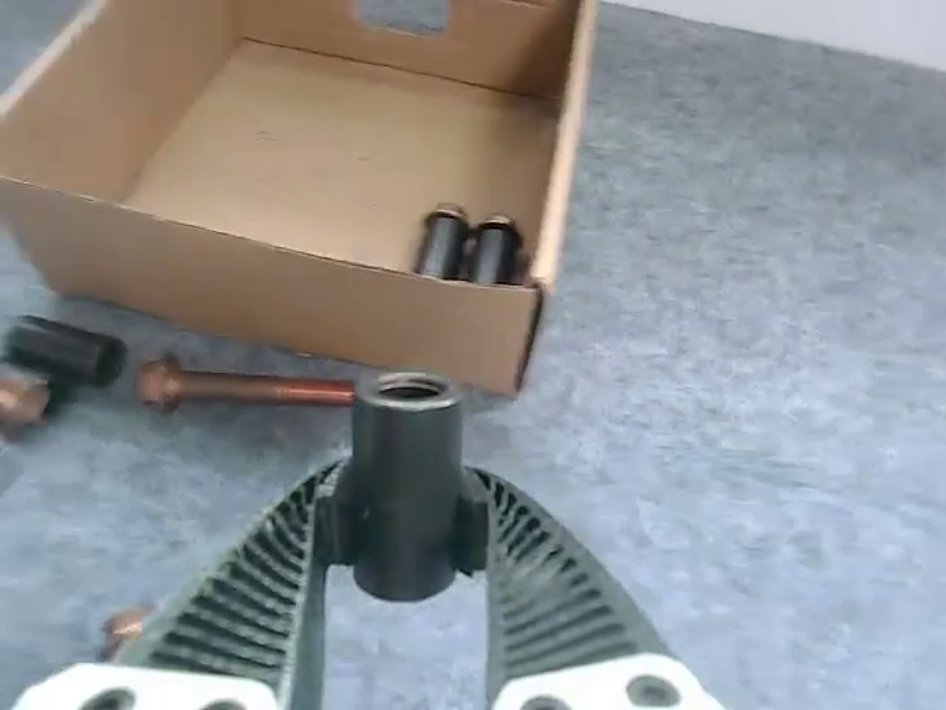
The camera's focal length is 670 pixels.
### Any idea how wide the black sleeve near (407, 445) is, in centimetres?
approx. 1.9 cm

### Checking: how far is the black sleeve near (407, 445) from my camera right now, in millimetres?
approx. 107 mm

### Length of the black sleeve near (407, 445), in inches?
approx. 1.6 in

